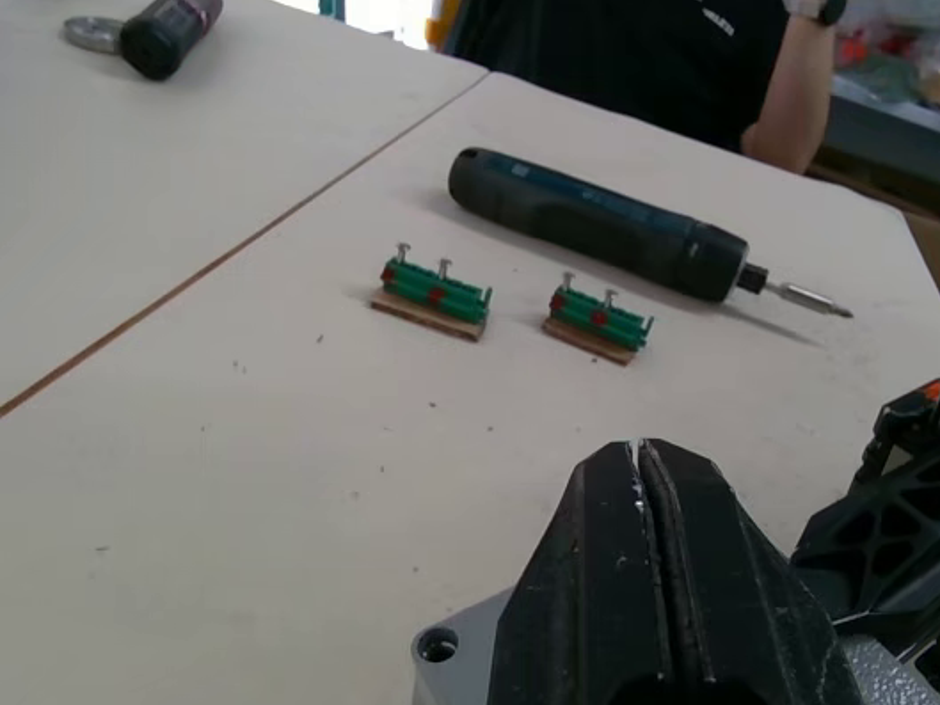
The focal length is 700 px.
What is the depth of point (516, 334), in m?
0.312
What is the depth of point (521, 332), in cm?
31.4
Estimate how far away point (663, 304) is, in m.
0.371
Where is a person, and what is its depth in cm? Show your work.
Location: (713, 54)
Edge pixels: (459, 24), (830, 80)
Span in the image = sqrt((830 - 459)^2 + (80 - 24)^2) = 375 px
Physical span: about 48.7 cm
Depth = focal length * physical span / span in the image = 700 * 48.7 / 375 = 90.9 cm
